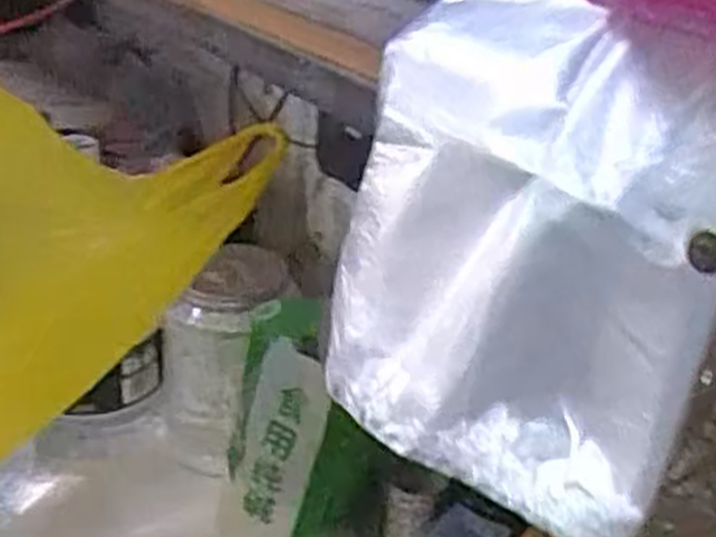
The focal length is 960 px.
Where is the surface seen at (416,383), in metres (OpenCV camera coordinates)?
(0.017, 0.034, 0.286)

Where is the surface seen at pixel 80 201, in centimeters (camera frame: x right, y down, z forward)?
(-21.6, -5.2, 74.1)

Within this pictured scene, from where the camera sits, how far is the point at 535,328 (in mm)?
263

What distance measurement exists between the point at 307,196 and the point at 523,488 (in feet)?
3.026

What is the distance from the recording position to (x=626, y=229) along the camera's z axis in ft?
0.794

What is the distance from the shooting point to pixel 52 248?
76.4 centimetres

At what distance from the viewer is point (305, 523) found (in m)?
0.925

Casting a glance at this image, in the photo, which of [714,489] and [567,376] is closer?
[567,376]

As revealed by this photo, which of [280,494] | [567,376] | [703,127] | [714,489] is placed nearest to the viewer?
[703,127]

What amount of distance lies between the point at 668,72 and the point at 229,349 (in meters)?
0.815

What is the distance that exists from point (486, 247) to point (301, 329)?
65.6 centimetres

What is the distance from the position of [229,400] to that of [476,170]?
80.2 cm

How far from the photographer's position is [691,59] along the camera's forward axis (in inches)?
9.35

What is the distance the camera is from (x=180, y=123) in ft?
4.135

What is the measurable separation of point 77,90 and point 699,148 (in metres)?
1.168

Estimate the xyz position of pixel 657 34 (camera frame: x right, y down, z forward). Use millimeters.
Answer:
(77, -60, 245)

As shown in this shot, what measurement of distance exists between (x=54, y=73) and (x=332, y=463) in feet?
2.268

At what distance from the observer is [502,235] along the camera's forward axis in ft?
0.881

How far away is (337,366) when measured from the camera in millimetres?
313

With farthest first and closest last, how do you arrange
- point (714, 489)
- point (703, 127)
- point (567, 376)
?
point (714, 489)
point (567, 376)
point (703, 127)

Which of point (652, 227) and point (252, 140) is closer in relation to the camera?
point (652, 227)

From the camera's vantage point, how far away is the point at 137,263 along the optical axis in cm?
78.4

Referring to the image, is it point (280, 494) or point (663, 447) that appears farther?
point (280, 494)
